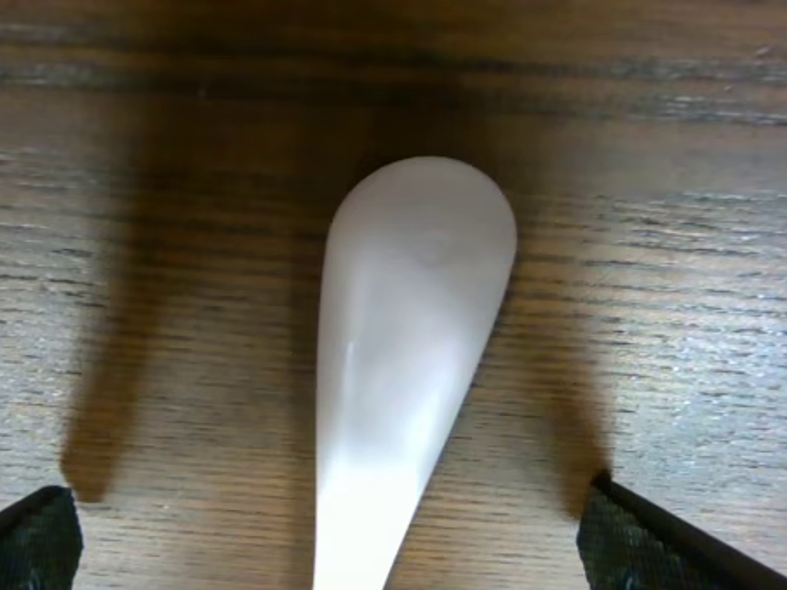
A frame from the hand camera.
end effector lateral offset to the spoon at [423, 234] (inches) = right by 0.4
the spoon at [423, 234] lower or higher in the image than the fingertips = higher
